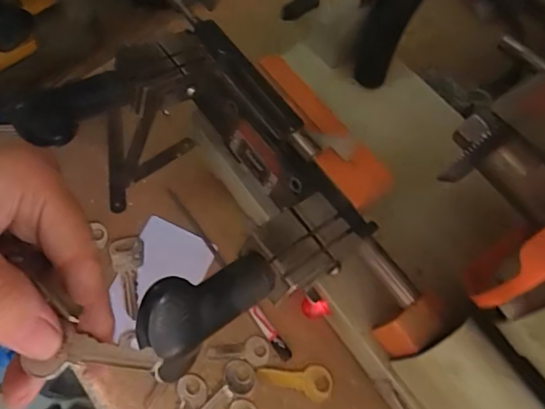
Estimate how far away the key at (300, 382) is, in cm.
30.6
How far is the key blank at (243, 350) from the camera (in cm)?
31.5
